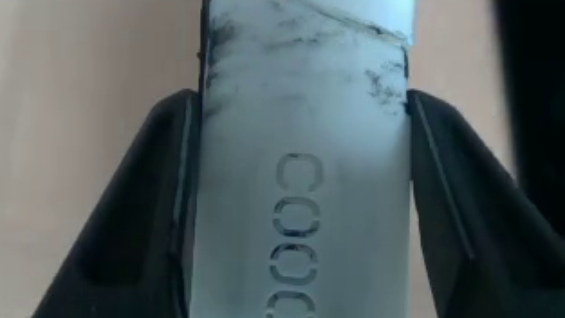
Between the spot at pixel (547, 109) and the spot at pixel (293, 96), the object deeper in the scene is the spot at pixel (547, 109).
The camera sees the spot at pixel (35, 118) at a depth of 24.9 cm.
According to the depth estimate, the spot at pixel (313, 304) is 12.0 cm from the camera.
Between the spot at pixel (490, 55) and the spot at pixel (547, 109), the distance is 3.3 cm.
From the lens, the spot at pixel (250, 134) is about 12.5 cm away.
